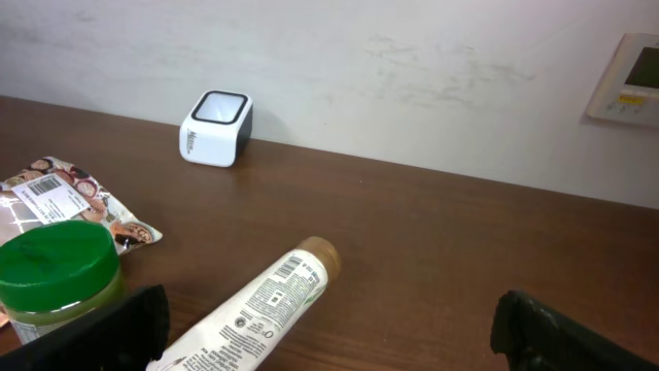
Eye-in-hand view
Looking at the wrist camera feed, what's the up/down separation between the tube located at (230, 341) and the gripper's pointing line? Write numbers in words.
down: five inches
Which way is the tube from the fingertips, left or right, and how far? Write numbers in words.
left: three inches
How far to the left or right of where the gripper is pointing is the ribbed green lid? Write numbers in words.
left: seven inches
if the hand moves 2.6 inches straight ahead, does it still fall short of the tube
yes
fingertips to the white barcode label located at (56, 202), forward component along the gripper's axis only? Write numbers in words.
nine inches
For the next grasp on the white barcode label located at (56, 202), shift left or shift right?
left
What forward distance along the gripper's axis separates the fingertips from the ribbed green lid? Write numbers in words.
four inches
